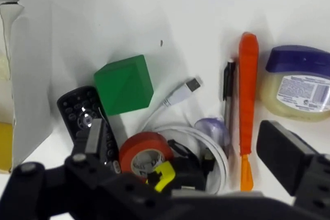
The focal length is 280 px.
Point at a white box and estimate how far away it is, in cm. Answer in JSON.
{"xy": [31, 83], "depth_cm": 30.2}
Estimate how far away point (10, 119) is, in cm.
39.3
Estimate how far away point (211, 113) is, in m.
0.335
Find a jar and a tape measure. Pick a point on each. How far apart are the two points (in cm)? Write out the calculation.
Jar: at (303, 91), depth: about 26.5 cm
Tape measure: at (182, 169), depth: about 32.3 cm
Gap in the image plane: about 13.7 cm
Depth gap = 32.3 - 26.5 = 5.8 cm
Straight-line distance = sqrt(gap in the image plane^2 + depth gap^2) = sqrt(13.7^2 + 5.8^2) = 14.9 cm
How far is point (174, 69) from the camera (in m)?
0.328
